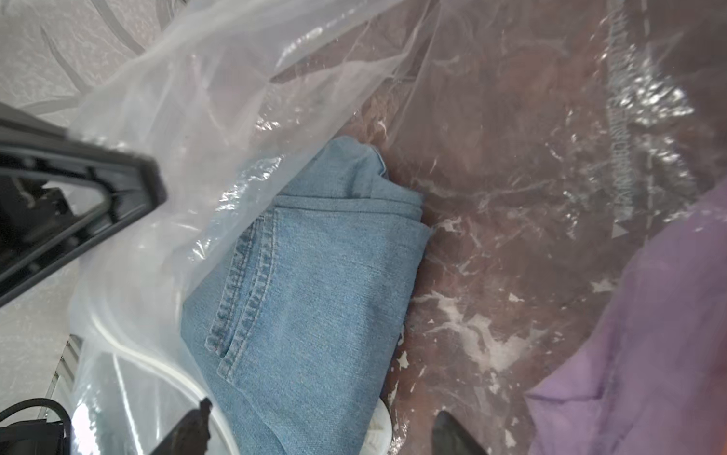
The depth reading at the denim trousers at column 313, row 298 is 10.8 inches.
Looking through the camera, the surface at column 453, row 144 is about 12.1 inches away.
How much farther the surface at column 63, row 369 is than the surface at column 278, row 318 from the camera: 10.1 inches.
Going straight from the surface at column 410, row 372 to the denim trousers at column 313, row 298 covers 3.8 inches.
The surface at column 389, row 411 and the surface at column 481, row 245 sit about 5.6 inches from each other.
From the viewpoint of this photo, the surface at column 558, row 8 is 11.8 inches away.
